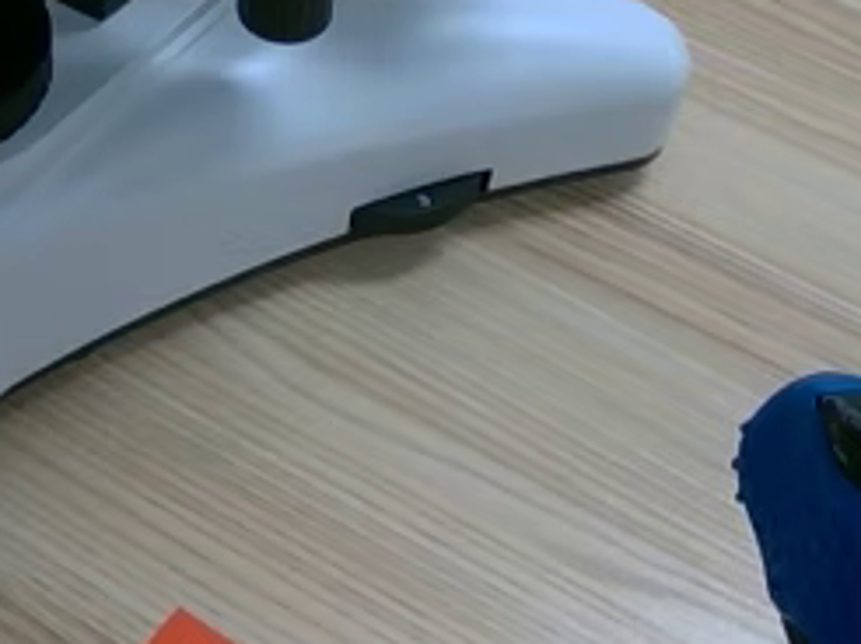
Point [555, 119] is 3.5 centimetres above the tabletop.
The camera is 29.1 centimetres above the tabletop.
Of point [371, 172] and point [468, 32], point [371, 172] is lower.
